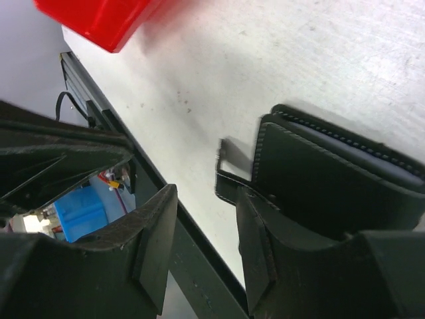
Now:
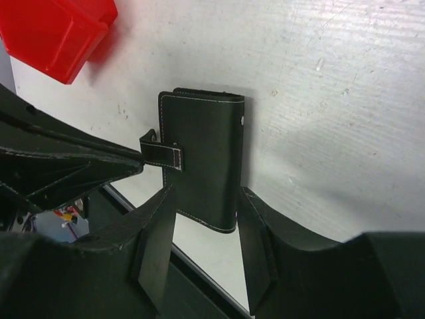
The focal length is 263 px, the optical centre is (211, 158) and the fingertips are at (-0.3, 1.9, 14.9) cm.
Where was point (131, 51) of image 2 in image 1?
[206, 20]
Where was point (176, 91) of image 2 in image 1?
[284, 118]
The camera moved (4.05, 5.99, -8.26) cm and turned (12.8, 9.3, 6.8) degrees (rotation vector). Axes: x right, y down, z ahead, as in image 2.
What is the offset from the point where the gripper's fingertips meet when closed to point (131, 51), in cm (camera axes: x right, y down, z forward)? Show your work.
In image 1: (206, 20)
Lens distortion: small
Corrected for the turn = (206, 20) rotated by (-12.8, -9.3, -6.8) degrees = (153, 90)
Parallax in y = 90 - 51 = 39 px
Pixels from centre = 90 - 158 = -68 px
Depth = (focal length * move down - pixels from centre * move ahead) / parallax = (263 * 5.99 - (-68) * (-8.26)) / 39 = (1575.37 - 561.68) / 39 = 1013.69 / 39 = 26.0 cm
Right of the camera: about -8.0 cm
Down from the camera: about -10.7 cm
Offset = (right, down, depth) - fingertips = (-8.0, -10.7, 26.0) - (-0.3, 1.9, 14.9) = (-7.7, -12.6, 11.1) cm
Is that point where the fingertips would close? no
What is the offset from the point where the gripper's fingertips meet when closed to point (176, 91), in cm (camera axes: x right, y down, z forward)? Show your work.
In image 1: (284, 118)
Lens distortion: small
Corrected for the turn = (284, 118) rotated by (-12.8, -9.3, -6.8) degrees = (237, 172)
Parallax in y = 172 - 91 = 81 px
Pixels from centre = 172 - 158 = 14 px
Depth = (focal length * move down - pixels from centre * move ahead) / parallax = (263 * 5.99 - 14 * (-8.26)) / 81 = (1575.37 - (-115.64)) / 81 = 1691.01 / 81 = 20.9 cm
Right of the camera = (x - centre x) * depth / focal length = (176 - 211) * 20.9 / 263 = -2.8 cm
Down from the camera = (y - centre y) * depth / focal length = (91 - 158) * 20.9 / 263 = -5.3 cm
Offset = (right, down, depth) - fingertips = (-2.8, -5.3, 20.9) - (-0.3, 1.9, 14.9) = (-2.5, -7.2, 6.0) cm
Is that point where the fingertips would close? no
